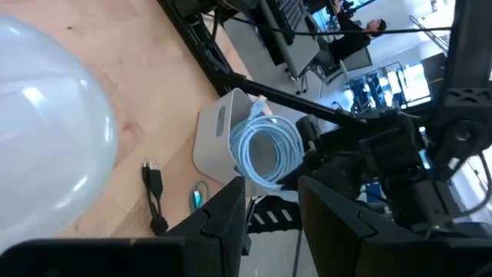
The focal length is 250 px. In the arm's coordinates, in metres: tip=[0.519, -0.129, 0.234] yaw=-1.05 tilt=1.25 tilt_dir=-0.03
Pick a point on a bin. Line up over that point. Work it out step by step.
Bin: at (216, 138)
Spot straight below the gripper: (34, 244)
Offset right in the picture ≈ 0.145 m
Offset up in the picture ≈ 0.170 m
Picture right, in the arm's axes = (cos(yaw), sin(yaw)) = (cos(-1.05), sin(-1.05)) = (0.498, -0.867)
Picture up, in the arm's axes = (-sin(yaw), cos(yaw)) = (0.867, 0.498)
Move = offset right * picture right + offset up * picture up = 0.145 * (0.498, -0.867) + 0.170 * (0.867, 0.498) = (0.220, -0.041) m
New position = tip + move = (0.519, -0.129) + (0.220, -0.041) = (0.739, -0.170) m
Distance to move = sqrt(0.220^2 + (-0.041)^2) = 0.224 m
Already lined up (within 0.02 m)? 0.224 >= 0.02, so no
